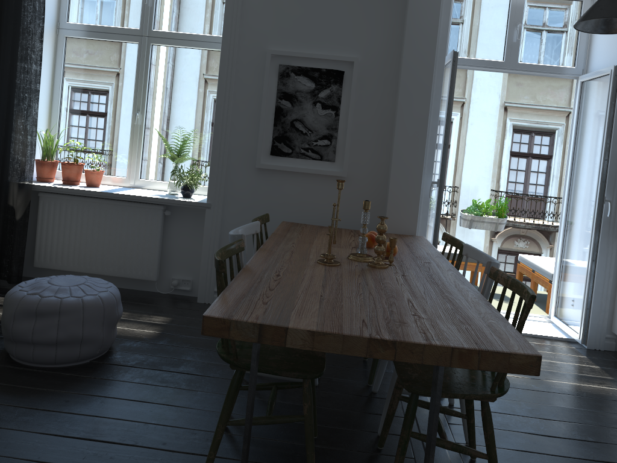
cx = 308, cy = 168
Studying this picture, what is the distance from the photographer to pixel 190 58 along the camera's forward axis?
453 centimetres

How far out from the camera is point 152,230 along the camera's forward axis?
162 inches

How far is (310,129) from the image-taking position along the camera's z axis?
157 inches

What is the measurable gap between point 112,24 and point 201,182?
1.56 metres

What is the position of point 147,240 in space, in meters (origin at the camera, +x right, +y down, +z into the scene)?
(-1.25, 0.56, 4.12)

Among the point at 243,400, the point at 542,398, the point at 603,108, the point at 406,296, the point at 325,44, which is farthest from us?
the point at 603,108

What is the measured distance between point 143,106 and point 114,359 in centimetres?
230

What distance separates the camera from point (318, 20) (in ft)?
13.0

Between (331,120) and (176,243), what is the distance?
61.4 inches

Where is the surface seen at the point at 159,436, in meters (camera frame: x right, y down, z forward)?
(-0.62, 1.12, 2.21)

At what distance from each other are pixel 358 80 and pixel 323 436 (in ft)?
8.09

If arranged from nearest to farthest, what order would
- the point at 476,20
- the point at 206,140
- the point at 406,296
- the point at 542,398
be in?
the point at 406,296 → the point at 542,398 → the point at 206,140 → the point at 476,20

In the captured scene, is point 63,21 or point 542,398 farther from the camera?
point 63,21

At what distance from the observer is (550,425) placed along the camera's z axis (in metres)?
2.65

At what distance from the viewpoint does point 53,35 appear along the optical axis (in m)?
4.54

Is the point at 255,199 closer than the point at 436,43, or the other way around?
the point at 436,43

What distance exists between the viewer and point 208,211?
13.2ft

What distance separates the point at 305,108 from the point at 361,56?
0.57 meters

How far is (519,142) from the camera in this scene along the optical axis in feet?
39.9

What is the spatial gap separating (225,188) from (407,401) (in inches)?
88.7

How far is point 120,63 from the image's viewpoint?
457cm

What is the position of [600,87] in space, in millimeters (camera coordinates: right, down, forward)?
(7833, -2159, 14236)

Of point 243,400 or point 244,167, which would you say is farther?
point 244,167
